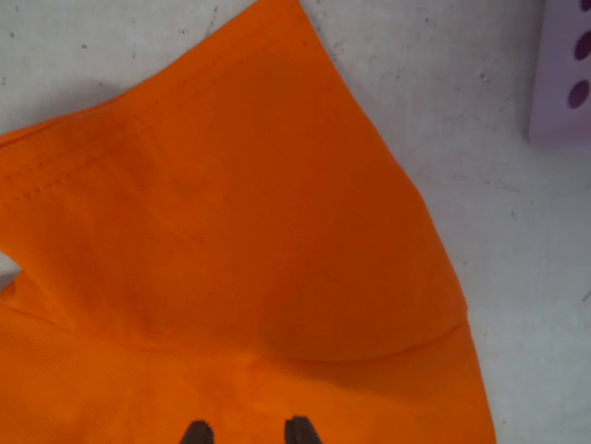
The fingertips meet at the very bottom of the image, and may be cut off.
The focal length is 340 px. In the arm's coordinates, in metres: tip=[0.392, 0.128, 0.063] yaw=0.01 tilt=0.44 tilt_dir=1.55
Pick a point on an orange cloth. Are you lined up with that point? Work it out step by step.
Orange cloth: pixel (234, 287)
Going straight down, the gripper lands at: (248, 377)
Error right in the picture ≈ -0.006 m
Error up in the picture ≈ 0.034 m
Picture right, in the arm's axes = (cos(yaw), sin(yaw)) = (cos(0.01), sin(0.01)) = (1.000, 0.010)
Picture up, in the arm's axes = (-sin(yaw), cos(yaw)) = (-0.010, 1.000)
Move = error right * picture right + error up * picture up = -0.006 * (1.000, 0.010) + 0.034 * (-0.010, 1.000) = (-0.006, 0.034) m
New position = tip + move = (0.392, 0.128) + (-0.006, 0.034) = (0.386, 0.162) m
Distance to move = sqrt((-0.006)^2 + 0.034^2) = 0.035 m
Lined up (within 0.02 m)? 0.035 >= 0.02, so no
